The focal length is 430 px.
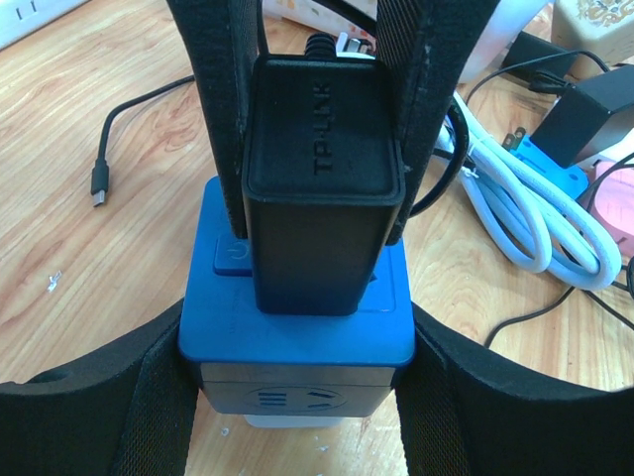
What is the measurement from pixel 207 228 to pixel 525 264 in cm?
18.5

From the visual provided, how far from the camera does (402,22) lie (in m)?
0.071

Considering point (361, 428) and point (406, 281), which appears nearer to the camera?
point (406, 281)

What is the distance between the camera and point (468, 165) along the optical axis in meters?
0.262

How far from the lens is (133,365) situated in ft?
0.261

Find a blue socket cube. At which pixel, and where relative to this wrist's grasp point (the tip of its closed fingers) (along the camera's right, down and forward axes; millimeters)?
(300, 332), offset (2, 3, -47)

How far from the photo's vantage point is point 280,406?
0.128 m

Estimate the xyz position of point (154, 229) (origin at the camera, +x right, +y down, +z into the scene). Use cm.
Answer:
(-8.4, -0.4, 21.7)

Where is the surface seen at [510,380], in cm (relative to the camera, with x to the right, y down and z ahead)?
(3.3, 2.4, 7.4)

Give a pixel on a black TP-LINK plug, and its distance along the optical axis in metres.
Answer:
(322, 178), 0.067 metres

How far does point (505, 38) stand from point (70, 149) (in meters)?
0.292

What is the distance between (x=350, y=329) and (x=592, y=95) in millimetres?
241

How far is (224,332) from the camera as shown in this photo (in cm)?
10.0

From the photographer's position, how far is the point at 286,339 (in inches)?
3.98

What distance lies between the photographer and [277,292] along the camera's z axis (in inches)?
3.65

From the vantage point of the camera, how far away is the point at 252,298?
106mm

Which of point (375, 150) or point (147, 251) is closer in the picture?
point (375, 150)

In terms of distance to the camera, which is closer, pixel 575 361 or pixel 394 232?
pixel 394 232
